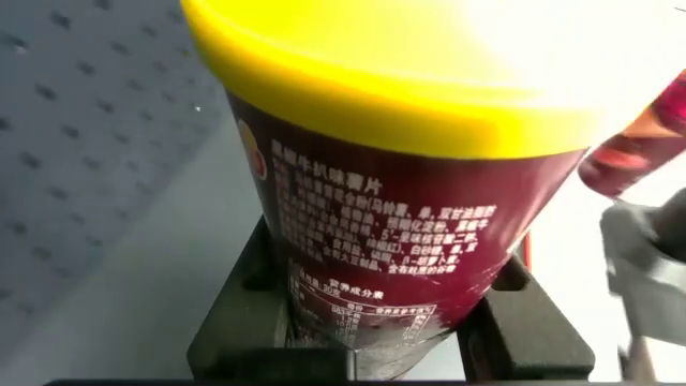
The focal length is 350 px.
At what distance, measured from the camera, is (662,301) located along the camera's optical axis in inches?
16.15

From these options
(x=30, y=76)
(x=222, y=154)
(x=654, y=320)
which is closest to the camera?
(x=30, y=76)

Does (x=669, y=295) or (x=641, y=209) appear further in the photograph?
(x=641, y=209)

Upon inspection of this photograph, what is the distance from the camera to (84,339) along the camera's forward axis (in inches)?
8.14

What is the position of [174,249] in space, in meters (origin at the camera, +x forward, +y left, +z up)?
(0.249, 0.119, -0.035)

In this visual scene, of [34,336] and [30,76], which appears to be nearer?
[30,76]

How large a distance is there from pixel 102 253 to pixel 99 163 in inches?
2.59

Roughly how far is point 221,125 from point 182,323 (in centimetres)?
19.3

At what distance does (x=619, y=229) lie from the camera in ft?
1.550

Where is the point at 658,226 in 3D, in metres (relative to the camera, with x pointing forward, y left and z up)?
(0.434, -0.395, -0.034)

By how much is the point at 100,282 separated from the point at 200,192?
0.094m

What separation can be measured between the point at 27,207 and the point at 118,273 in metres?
0.070

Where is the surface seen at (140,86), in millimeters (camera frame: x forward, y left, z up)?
(228, 132, 74)

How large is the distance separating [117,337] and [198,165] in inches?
5.84

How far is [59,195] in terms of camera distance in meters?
0.198

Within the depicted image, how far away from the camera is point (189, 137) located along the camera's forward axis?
11.69 inches

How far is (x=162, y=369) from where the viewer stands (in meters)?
0.201

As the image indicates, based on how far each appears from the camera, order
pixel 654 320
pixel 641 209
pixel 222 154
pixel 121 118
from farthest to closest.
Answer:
pixel 641 209 → pixel 654 320 → pixel 222 154 → pixel 121 118

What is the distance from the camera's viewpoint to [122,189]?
244mm

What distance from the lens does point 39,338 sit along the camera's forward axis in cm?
20.5

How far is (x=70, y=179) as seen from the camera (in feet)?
0.659

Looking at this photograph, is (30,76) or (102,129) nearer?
(30,76)

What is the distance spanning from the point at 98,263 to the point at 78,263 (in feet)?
0.043
